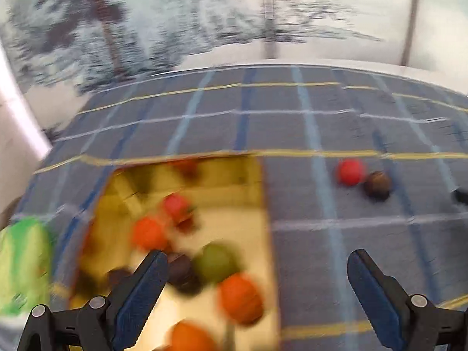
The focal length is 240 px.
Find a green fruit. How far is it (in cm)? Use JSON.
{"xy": [218, 260], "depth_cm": 18.7}
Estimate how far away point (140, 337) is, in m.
0.166
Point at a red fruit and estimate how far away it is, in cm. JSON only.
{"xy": [351, 170], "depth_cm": 26.1}
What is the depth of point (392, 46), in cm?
62.8
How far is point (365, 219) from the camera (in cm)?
24.1
